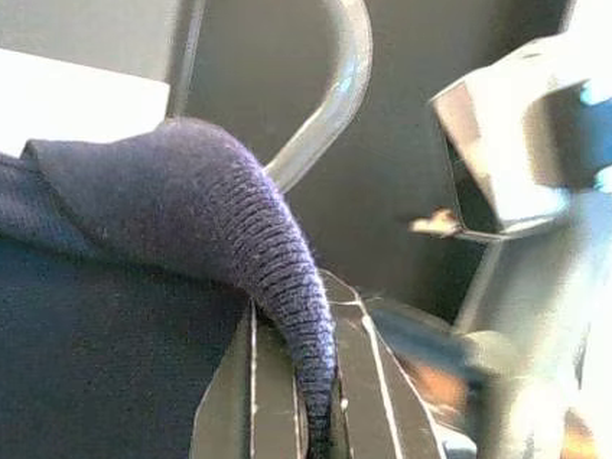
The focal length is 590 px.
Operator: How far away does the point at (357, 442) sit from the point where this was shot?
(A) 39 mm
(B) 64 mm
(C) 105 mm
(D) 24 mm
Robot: B
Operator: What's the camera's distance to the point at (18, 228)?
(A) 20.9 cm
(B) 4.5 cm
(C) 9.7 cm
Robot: C
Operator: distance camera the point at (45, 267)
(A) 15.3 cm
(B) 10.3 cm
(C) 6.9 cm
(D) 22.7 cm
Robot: B
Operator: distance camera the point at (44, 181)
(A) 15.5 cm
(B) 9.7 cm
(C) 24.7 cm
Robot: B
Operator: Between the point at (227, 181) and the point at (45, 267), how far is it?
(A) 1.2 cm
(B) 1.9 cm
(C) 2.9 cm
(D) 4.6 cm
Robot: D
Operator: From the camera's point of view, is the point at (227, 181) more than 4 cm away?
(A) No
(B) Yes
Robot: B
